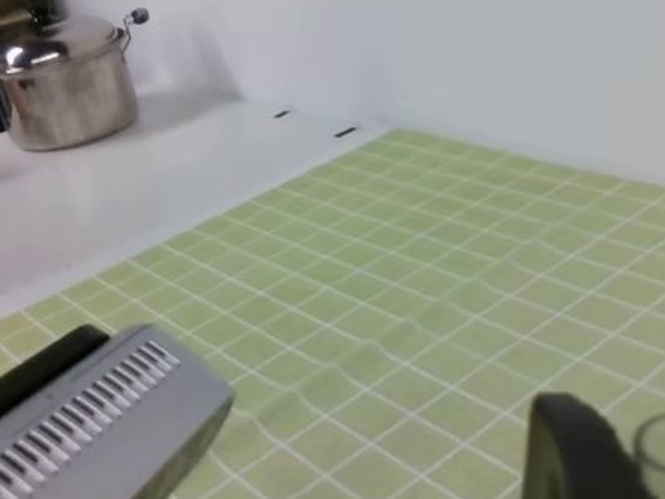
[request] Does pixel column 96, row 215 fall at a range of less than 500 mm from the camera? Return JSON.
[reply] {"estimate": false}
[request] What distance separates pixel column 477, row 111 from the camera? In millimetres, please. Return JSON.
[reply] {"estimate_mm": 1031}
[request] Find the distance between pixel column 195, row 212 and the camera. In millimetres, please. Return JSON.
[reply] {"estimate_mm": 1012}
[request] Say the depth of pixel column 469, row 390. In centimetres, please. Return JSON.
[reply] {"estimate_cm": 63.0}
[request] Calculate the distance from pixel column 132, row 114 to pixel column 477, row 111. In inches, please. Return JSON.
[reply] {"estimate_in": 22.9}
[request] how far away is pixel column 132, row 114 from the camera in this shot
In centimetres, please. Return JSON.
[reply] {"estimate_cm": 137.8}
